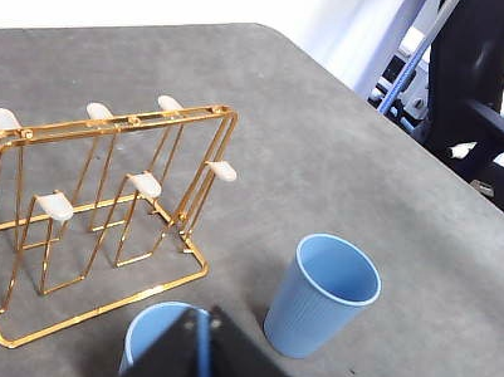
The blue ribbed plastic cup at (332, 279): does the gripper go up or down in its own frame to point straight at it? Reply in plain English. In the gripper's frame, the vertical direction toward the blue ribbed plastic cup at (332, 279) is down.
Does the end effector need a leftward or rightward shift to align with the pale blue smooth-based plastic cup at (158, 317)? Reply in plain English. The pale blue smooth-based plastic cup at (158, 317) is positioned to the gripper's left.
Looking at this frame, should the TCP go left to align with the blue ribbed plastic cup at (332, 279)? no
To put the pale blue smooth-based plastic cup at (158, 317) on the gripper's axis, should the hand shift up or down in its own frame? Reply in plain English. For pointing at the pale blue smooth-based plastic cup at (158, 317), the required vertical shift in the end effector's frame is down.
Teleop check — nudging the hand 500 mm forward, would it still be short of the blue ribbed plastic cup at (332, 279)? no
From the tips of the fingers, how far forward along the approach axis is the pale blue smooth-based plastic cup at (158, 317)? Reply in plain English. The along-axis distance from the fingertips to the pale blue smooth-based plastic cup at (158, 317) works out to 24.4 cm.
